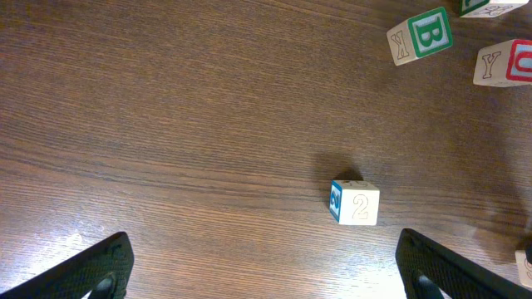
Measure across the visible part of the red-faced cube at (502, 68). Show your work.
True size ≈ 3.4 cm
Edges: (502, 42), (502, 86)
Apparent size = 86 − 42 = 44 px
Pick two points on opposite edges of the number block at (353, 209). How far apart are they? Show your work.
True size ≈ 3.7 cm
Edges: (353, 225), (355, 180)
Apparent size = √((355 − 353)² + (225 − 180)²) = 45 px
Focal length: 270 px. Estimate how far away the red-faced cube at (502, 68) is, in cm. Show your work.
Distance from the camera = focal length × true size ÷ apparent size = 270 × 3.4 ÷ 44 = 20.9 cm
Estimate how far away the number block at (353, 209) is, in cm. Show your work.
Distance from the camera = focal length × true size ÷ apparent size = 270 × 3.7 ÷ 45 = 22.2 cm
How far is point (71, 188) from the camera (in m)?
0.23
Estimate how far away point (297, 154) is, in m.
0.23
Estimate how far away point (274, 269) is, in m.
0.25
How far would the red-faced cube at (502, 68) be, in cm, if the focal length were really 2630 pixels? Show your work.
Distance from the camera = focal length × true size ÷ apparent size = 2630 × 3.4 ÷ 44 = 203.2 cm
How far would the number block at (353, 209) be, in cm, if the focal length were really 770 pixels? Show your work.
Distance from the camera = focal length × true size ÷ apparent size = 770 × 3.7 ÷ 45 = 63.3 cm
